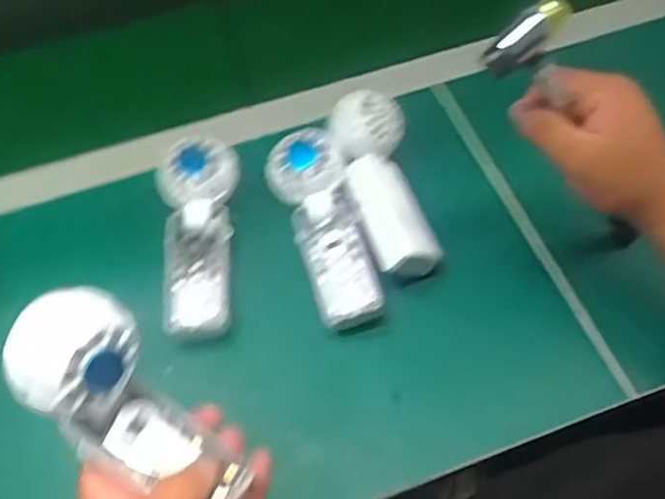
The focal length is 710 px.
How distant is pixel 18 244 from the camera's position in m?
0.595

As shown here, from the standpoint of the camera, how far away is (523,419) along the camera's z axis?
0.543 meters

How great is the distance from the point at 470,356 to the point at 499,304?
5.6 centimetres

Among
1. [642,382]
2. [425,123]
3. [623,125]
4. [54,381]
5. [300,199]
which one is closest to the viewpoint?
[54,381]

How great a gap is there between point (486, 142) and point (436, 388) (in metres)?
0.246

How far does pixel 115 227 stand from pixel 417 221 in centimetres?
25.7

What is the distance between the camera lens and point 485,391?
1.813 ft

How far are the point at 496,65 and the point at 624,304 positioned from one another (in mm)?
232

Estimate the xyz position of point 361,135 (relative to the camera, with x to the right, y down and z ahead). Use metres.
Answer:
(0.025, -0.098, 0.615)

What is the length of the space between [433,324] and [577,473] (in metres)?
0.192

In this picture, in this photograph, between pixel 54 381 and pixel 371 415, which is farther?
pixel 371 415

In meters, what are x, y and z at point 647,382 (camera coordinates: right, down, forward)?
(0.237, 0.099, 0.537)

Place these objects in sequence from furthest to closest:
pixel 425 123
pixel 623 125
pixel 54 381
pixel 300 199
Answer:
pixel 425 123 > pixel 300 199 > pixel 623 125 > pixel 54 381

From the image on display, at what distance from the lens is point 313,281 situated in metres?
0.568

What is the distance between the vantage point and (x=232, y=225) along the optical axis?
0.598m

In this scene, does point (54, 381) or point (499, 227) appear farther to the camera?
point (499, 227)

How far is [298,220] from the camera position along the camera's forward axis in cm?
59.2

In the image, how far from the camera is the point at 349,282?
557mm

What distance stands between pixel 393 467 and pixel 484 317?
0.478 feet

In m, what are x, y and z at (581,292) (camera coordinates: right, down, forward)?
(0.200, 0.034, 0.575)

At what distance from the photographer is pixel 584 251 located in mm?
604

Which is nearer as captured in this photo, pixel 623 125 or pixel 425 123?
pixel 623 125

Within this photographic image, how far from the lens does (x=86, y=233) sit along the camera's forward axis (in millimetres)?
604
